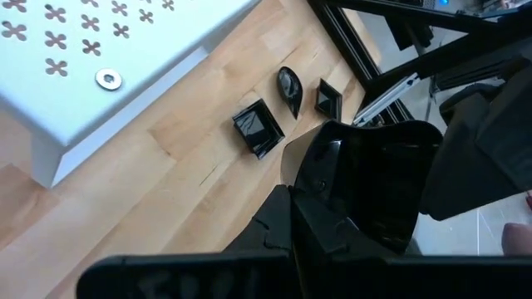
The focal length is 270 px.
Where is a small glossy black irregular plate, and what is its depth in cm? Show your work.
Location: (288, 83)
Edge pixels: (280, 69), (299, 107)
Span in pixels = sqrt((299 - 280)**2 + (107 - 69)**2) = 42 px
True span ~ 6.7 cm
Distance from the camera = focal length * true span / span in pixels = 270 * 6.7 / 42 = 43.1 cm
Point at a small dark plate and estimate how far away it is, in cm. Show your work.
Location: (258, 127)
Edge pixels: (246, 109), (271, 148)
Span in pixels = sqrt((271 - 246)**2 + (148 - 109)**2) = 46 px
True span ~ 6.1 cm
Distance from the camera = focal length * true span / span in pixels = 270 * 6.1 / 46 = 35.8 cm
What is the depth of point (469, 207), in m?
0.12
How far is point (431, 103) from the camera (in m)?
3.21
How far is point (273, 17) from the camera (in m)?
0.44
